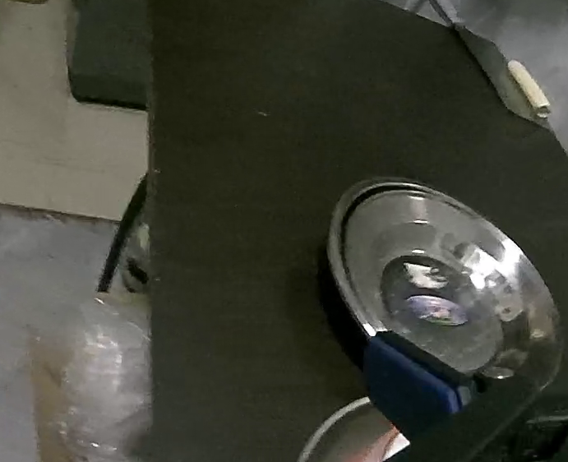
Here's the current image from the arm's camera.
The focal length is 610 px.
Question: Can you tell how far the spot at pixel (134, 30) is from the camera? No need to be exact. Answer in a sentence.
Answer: The image puts the spot at pixel (134, 30) at a depth of 5 feet.

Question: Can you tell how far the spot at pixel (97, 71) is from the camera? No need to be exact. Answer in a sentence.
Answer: The image puts the spot at pixel (97, 71) at a depth of 5 feet.

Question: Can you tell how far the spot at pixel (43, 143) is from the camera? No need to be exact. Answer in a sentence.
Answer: The image puts the spot at pixel (43, 143) at a depth of 4 feet.

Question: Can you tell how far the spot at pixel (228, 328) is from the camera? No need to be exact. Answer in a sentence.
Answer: The image puts the spot at pixel (228, 328) at a depth of 1 foot.

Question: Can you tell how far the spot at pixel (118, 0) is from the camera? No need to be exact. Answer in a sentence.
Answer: The image puts the spot at pixel (118, 0) at a depth of 4 feet.

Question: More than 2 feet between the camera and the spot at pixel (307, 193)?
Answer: nope

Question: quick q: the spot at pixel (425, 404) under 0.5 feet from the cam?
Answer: yep

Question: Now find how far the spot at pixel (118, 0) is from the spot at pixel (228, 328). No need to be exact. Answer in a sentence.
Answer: In the real scene, the spot at pixel (228, 328) and the spot at pixel (118, 0) are separated by 4 feet, point to point.

